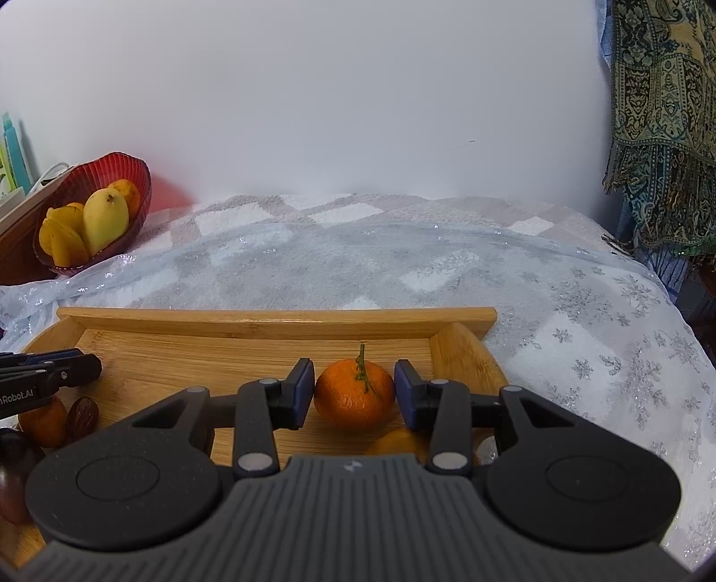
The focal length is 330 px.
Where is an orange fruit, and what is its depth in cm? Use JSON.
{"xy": [354, 395], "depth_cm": 13.1}
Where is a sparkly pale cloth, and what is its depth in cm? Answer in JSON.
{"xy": [587, 330], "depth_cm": 21.4}
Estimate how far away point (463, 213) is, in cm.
39.6
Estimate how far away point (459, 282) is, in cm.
27.1
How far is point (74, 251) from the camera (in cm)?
31.6
